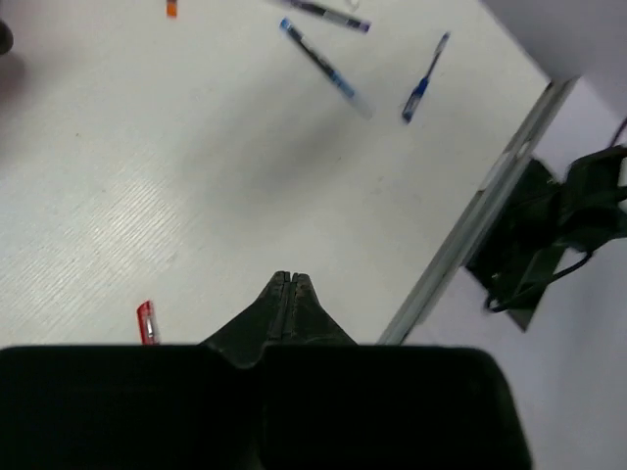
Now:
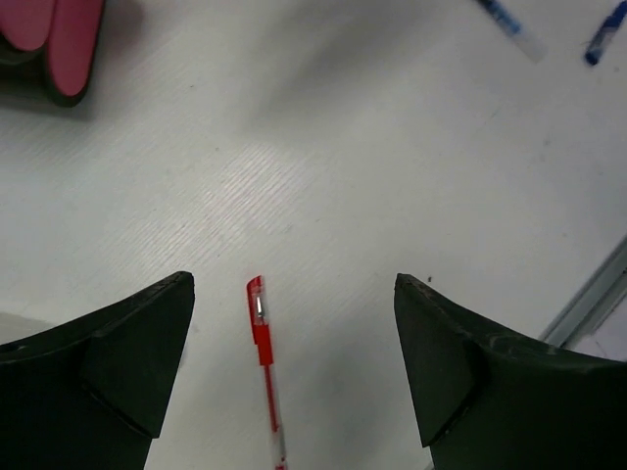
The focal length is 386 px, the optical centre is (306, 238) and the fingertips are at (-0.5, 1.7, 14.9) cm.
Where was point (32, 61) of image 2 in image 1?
out of view
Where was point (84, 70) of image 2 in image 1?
out of view
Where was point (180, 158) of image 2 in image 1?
[67, 198]
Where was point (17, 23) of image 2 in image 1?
out of view
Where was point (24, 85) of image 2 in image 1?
out of view
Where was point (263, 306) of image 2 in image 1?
[153, 327]
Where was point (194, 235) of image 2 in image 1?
[84, 269]
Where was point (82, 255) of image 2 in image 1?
out of view
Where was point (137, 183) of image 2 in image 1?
[23, 223]
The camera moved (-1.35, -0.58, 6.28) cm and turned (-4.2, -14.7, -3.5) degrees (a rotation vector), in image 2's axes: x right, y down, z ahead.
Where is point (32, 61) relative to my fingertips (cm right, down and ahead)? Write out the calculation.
Match in image 1: out of view, so can't triangulate
Estimated depth ≈ 22.8 cm
Right of the camera ≈ -16.4 cm
Down from the camera ≈ -10.7 cm
Offset = (right, down, depth) - fingertips = (-16.4, -10.7, 22.8) - (-0.5, 1.7, 14.9) = (-15.9, -12.4, 7.9) cm
Between the fingers? no
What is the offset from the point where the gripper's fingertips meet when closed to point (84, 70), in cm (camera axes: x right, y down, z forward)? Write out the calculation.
Match in image 1: out of view, so can't triangulate
Estimated depth ≈ 27.9 cm
Right of the camera ≈ -16.2 cm
Down from the camera ≈ -12.3 cm
Offset = (right, down, depth) - fingertips = (-16.2, -12.3, 27.9) - (-0.5, 1.7, 14.9) = (-15.7, -14.0, 13.0) cm
Between the fingers? no
